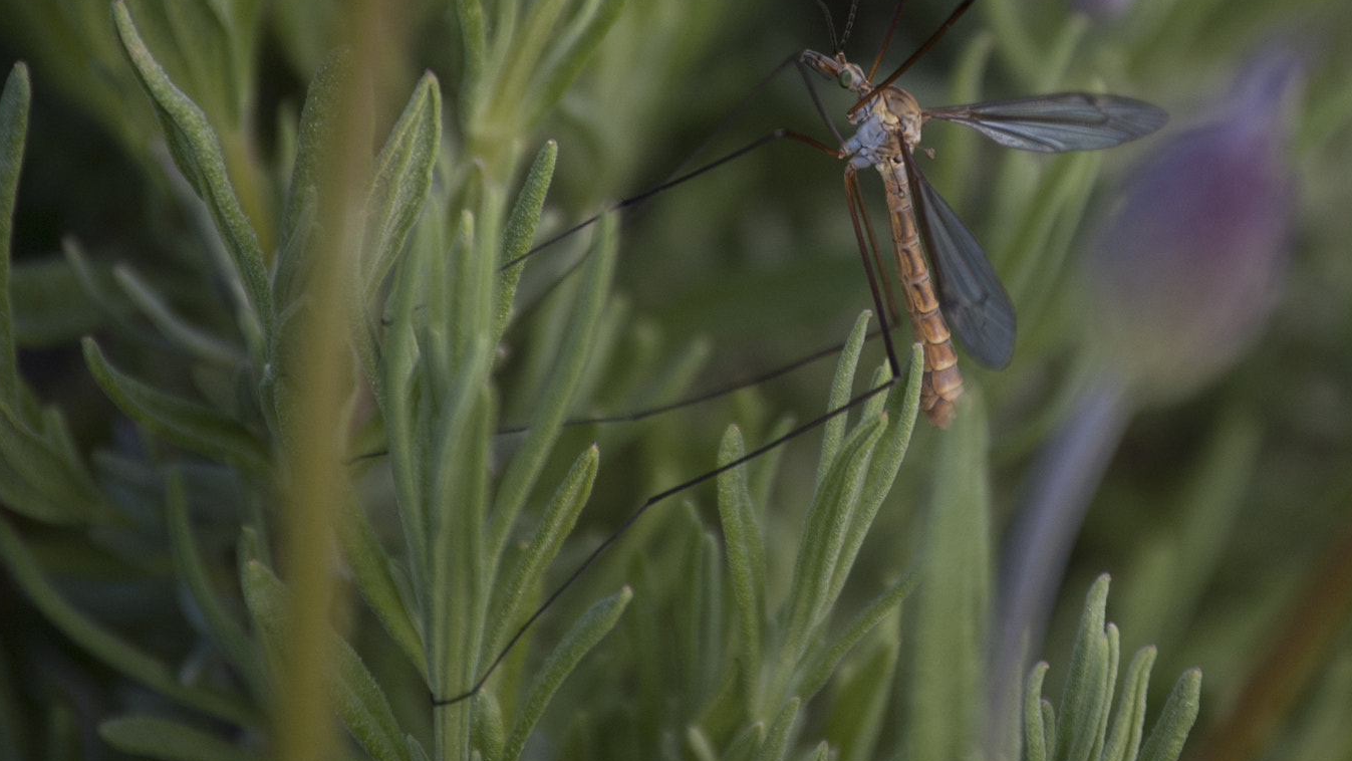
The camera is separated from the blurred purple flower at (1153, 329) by 12.7 cm.
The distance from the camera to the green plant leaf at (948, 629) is 10.6 cm.
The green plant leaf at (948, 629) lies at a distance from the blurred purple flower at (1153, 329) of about 2.9 cm.
